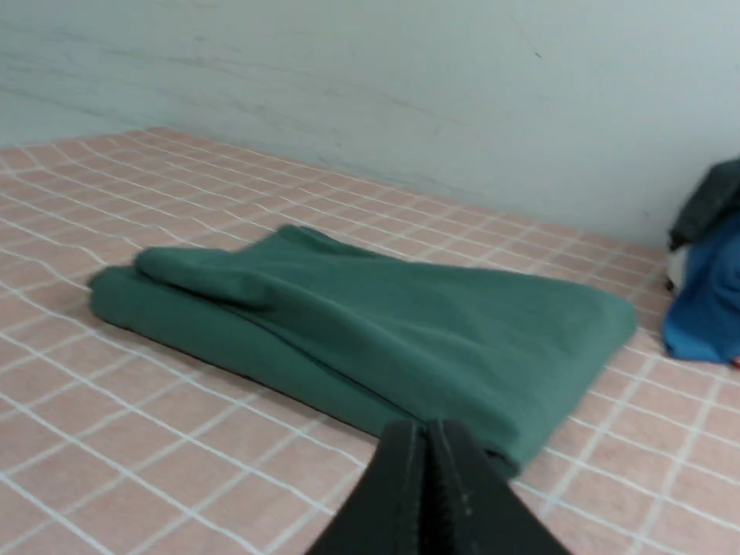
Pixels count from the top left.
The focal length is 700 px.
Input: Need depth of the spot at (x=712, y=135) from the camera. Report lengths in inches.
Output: In this image, the depth of the spot at (x=712, y=135) is roughly 26.4 inches.
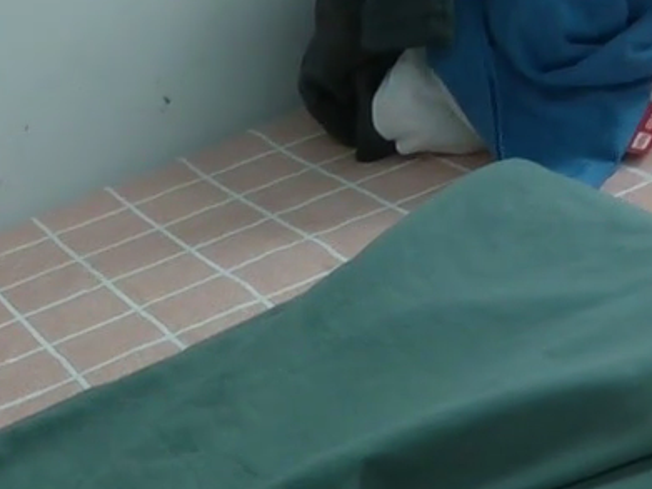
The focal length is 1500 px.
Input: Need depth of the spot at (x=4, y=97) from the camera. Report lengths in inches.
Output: In this image, the depth of the spot at (x=4, y=97) is roughly 32.5 inches.
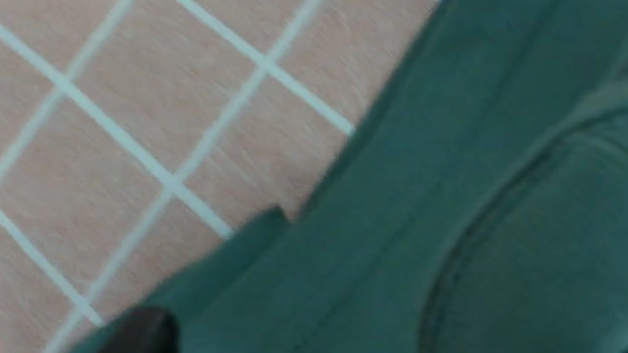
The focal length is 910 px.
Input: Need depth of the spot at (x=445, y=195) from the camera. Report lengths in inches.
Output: In this image, the depth of the spot at (x=445, y=195) is roughly 7.7 inches.
